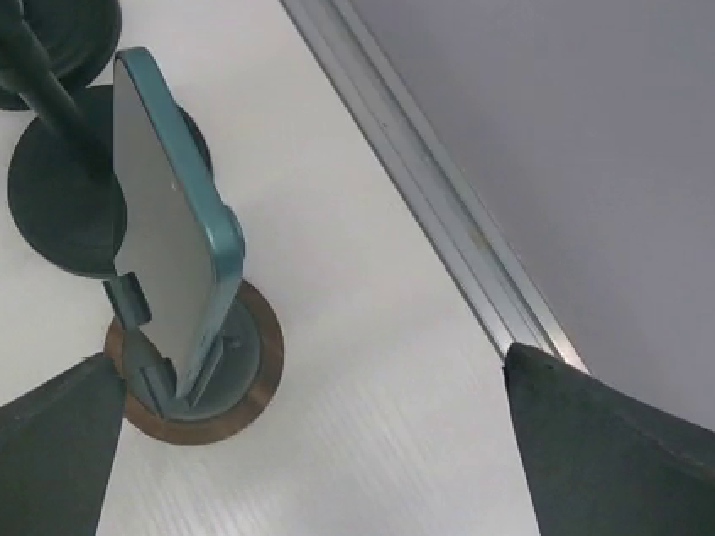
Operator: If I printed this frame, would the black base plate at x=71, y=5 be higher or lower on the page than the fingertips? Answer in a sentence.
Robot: In the frame, the black base plate at x=71, y=5 appears higher than the fingertips.
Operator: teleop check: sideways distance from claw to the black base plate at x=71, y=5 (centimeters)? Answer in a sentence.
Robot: The lateral move that lines the hand up with the black base plate at x=71, y=5 is 14.5 cm to the left.
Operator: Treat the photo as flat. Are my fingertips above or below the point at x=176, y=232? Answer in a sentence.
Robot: The fingertips appear below the point at x=176, y=232 in the photo.
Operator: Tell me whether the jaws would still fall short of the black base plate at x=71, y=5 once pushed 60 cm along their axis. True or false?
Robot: False.
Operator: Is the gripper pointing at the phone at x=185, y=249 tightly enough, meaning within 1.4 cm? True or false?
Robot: False.
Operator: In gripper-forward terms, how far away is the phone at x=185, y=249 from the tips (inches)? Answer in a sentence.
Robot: The fingertips would draw level with the phone at x=185, y=249 after a forward move of 1.5 in.
